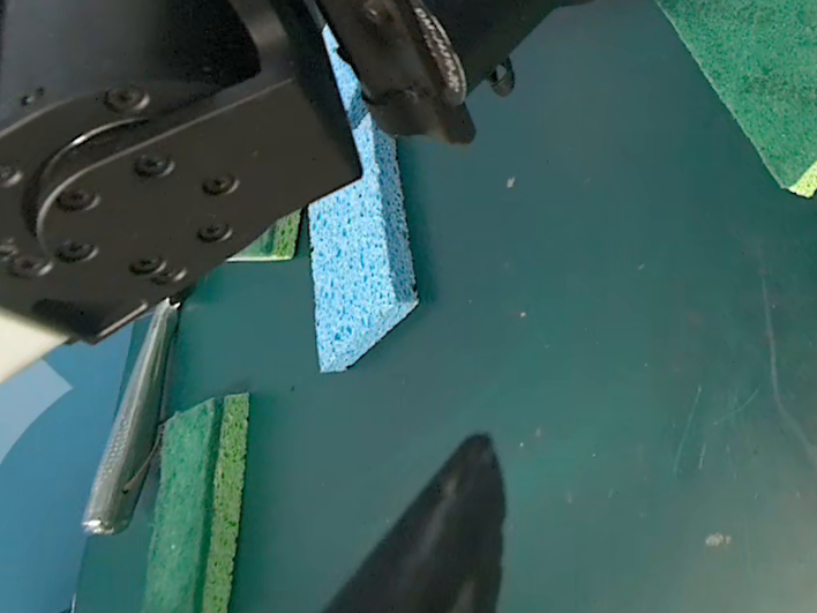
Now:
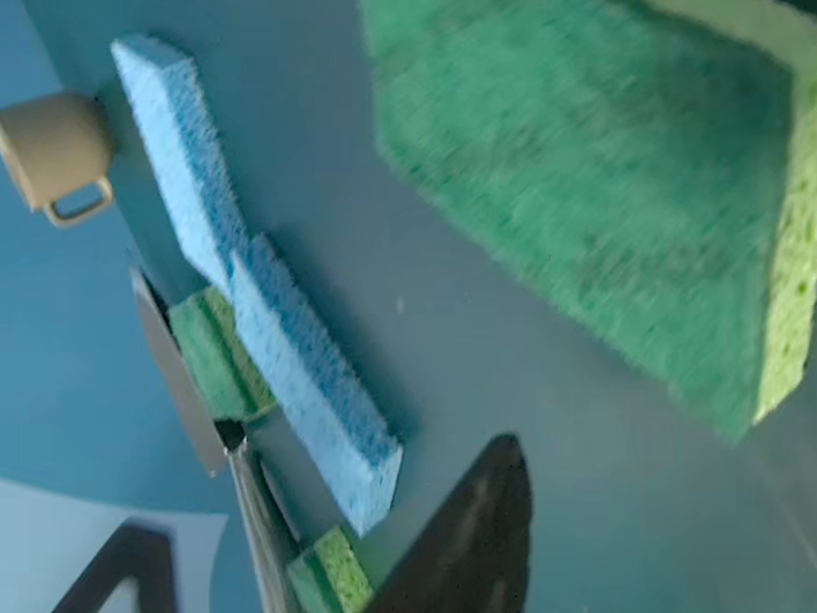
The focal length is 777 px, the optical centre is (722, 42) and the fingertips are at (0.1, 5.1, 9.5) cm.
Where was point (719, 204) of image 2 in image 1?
out of view
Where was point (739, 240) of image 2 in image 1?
out of view
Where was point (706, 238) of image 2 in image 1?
out of view
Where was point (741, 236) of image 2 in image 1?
out of view
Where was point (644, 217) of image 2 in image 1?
[808, 68]
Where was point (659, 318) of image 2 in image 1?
[780, 116]
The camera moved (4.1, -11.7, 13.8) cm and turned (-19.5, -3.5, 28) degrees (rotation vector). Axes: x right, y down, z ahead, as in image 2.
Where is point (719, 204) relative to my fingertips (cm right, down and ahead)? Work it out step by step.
Same point in image 1: out of view, so can't triangulate
Estimated depth: about 12.1 cm
Right of the camera: about 0.0 cm
Down from the camera: about 2.3 cm
From the fingertips = (right, down, depth) - fingertips = (0.0, 2.3, 12.1) - (0.1, 5.1, 9.5) = (-0.1, -2.8, 2.6) cm
If I closed now, would that point be between the fingertips? no
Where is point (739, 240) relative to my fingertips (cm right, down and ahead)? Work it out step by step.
Same point in image 1: out of view, so can't triangulate
Estimated depth: about 12.0 cm
Right of the camera: about 0.3 cm
Down from the camera: about 2.8 cm
From the fingertips = (right, down, depth) - fingertips = (0.3, 2.8, 12.0) - (0.1, 5.1, 9.5) = (0.2, -2.3, 2.5) cm
If I closed now, would that point be between the fingertips? no
